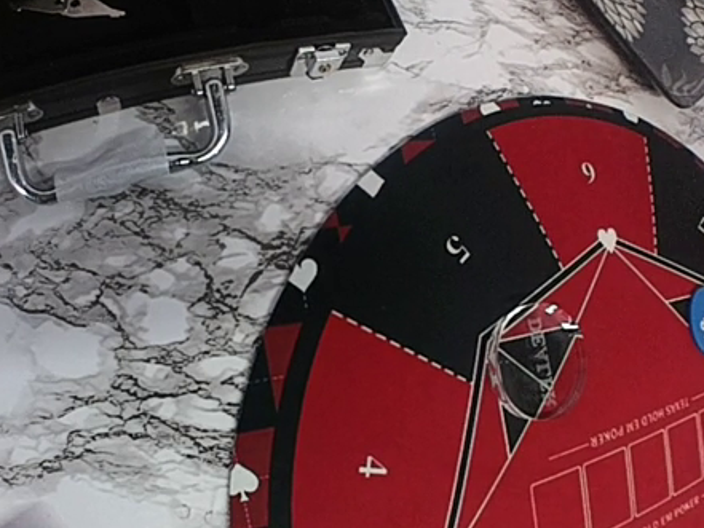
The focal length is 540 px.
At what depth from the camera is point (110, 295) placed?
217 millimetres

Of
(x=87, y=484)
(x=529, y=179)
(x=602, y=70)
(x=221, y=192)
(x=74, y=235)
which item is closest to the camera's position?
(x=87, y=484)

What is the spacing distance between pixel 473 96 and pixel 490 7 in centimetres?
8.3

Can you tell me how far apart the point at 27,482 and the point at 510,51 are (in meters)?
0.359

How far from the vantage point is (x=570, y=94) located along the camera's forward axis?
33.1cm

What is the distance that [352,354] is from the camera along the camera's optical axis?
0.787 feet

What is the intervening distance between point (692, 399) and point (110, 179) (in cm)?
36.2

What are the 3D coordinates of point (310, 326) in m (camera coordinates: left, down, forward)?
(0.018, 0.028, 0.237)

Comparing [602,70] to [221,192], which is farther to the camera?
[602,70]

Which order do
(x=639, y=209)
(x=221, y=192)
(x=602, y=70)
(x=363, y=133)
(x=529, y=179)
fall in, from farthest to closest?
(x=602, y=70) > (x=639, y=209) > (x=529, y=179) > (x=363, y=133) > (x=221, y=192)

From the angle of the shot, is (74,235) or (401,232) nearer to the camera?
(74,235)

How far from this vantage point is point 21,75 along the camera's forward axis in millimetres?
192

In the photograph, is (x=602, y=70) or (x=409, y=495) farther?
(x=602, y=70)

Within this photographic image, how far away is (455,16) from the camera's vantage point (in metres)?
0.317

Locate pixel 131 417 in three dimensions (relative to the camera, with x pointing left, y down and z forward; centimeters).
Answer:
(9.2, 6.4, 20.7)

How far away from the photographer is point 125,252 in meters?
0.223

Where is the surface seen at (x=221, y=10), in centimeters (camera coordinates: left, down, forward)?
(6.2, -12.4, 23.8)

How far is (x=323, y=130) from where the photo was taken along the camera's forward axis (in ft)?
0.874

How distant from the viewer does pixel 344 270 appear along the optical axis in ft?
0.815

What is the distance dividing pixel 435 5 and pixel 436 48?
0.036 meters

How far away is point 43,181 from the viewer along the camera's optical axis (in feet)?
0.712

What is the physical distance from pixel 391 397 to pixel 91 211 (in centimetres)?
16.1

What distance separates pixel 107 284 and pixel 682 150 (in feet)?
1.300
